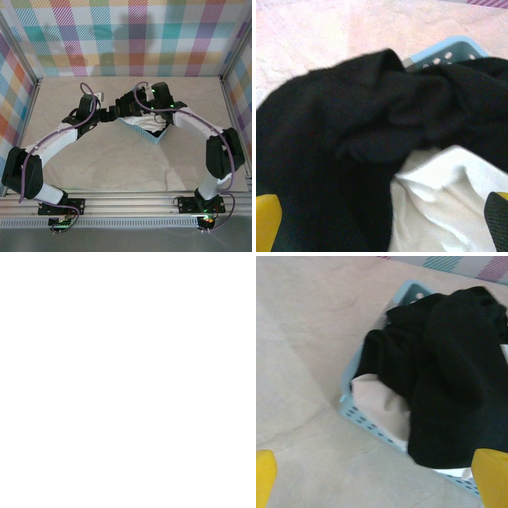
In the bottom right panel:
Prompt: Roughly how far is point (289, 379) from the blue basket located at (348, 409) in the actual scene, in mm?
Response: Estimated: 89 millimetres.

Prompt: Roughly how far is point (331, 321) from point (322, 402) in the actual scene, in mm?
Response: Estimated: 129 millimetres.

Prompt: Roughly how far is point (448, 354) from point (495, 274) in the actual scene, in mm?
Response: Estimated: 564 millimetres.

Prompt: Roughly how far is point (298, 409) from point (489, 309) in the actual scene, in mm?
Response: Estimated: 225 millimetres.

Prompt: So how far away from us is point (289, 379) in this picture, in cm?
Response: The camera is 25.2 centimetres from point (289, 379).

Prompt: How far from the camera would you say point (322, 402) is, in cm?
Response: Estimated at 25.7 centimetres.

